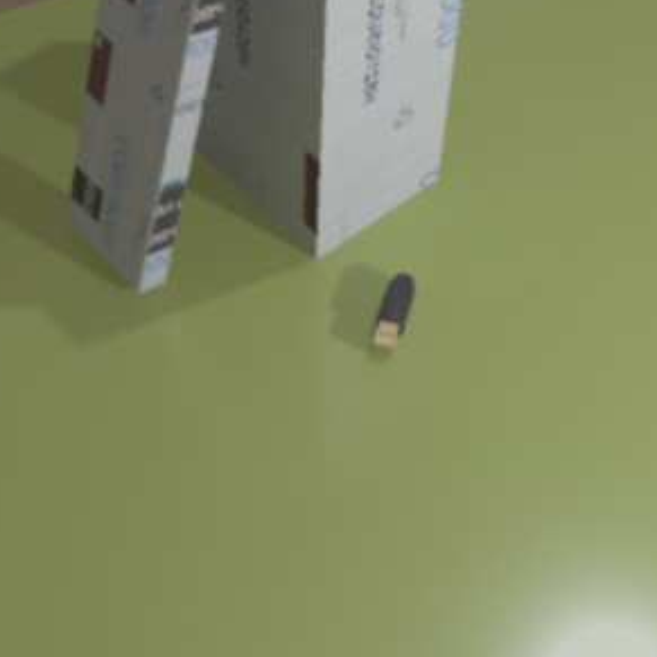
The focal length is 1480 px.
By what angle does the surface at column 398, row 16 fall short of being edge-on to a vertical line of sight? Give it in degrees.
0
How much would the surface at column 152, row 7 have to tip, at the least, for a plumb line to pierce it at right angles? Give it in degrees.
75
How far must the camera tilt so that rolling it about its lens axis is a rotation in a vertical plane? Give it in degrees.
54
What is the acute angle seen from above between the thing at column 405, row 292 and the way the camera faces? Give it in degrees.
13
